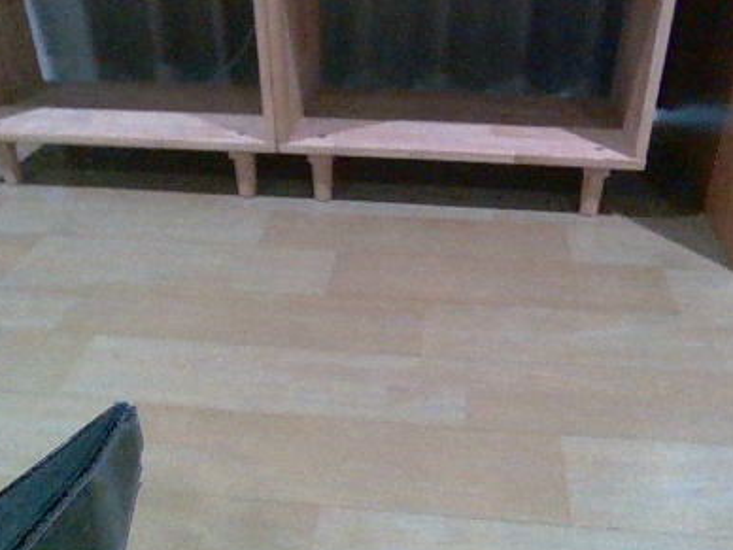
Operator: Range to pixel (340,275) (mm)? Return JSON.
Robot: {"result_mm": 1062}
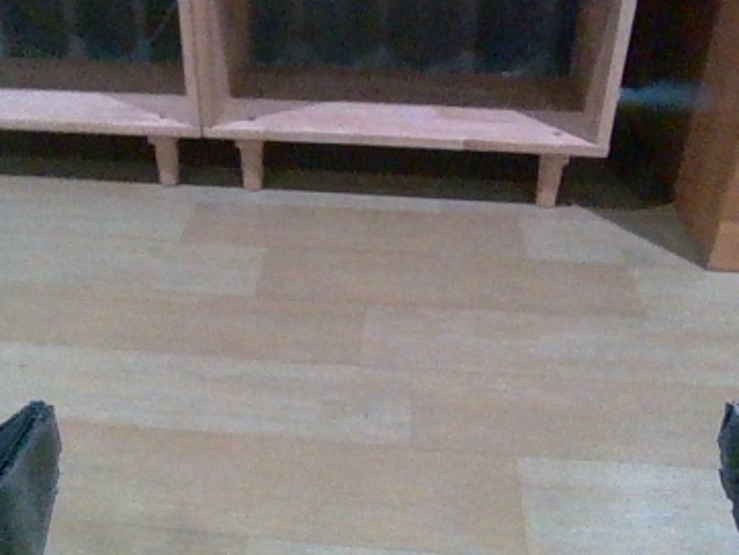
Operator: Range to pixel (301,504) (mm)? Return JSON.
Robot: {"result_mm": 749}
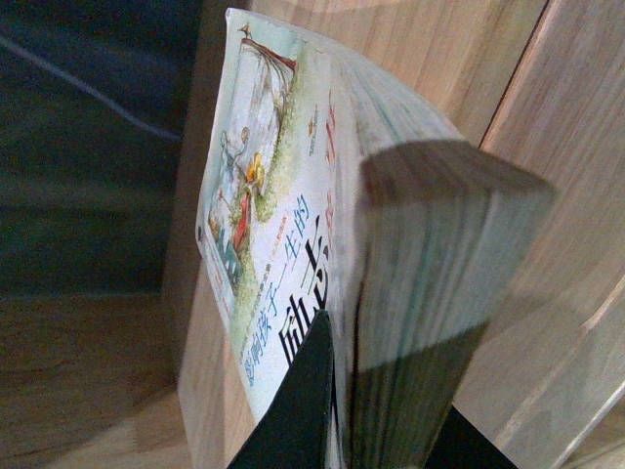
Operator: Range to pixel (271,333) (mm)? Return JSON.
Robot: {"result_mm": 136}
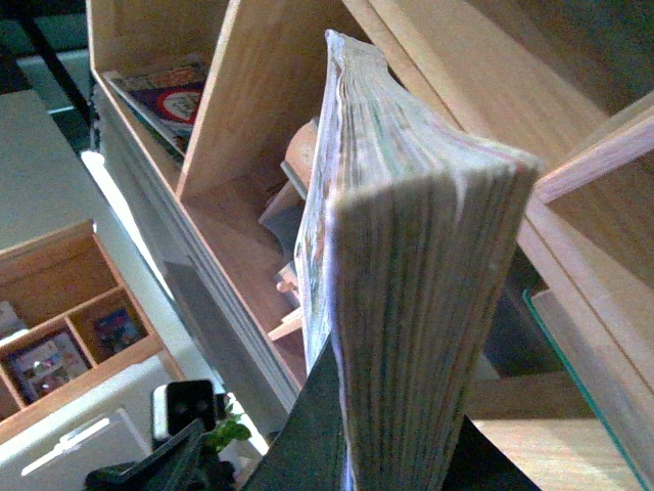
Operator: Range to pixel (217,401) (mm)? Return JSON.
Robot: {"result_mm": 361}
